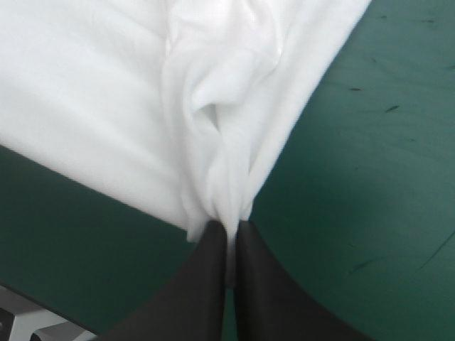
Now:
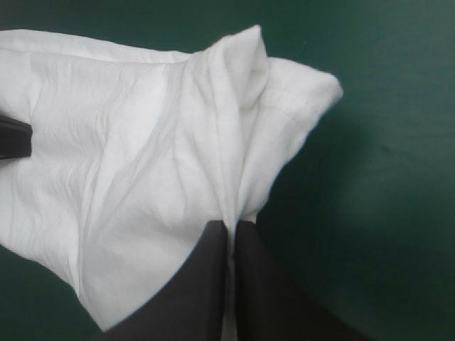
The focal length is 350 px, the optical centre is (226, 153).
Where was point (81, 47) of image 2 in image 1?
out of view
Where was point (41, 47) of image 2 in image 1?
out of view
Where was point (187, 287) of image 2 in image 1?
on the gripper
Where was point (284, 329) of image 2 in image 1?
on the gripper
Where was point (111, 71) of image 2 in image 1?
out of view
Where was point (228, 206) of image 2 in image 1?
moved
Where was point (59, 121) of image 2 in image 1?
out of view
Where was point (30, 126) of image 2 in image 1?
out of view
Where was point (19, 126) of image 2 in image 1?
out of view
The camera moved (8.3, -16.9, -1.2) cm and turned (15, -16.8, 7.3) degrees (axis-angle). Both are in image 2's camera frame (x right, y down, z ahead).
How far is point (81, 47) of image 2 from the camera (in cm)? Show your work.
Match in image 1: out of view, so can't triangulate
Depth by eye ≈ 25.4 cm
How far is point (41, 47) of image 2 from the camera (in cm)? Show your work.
Match in image 1: out of view, so can't triangulate
Depth by eye ≈ 27.7 cm
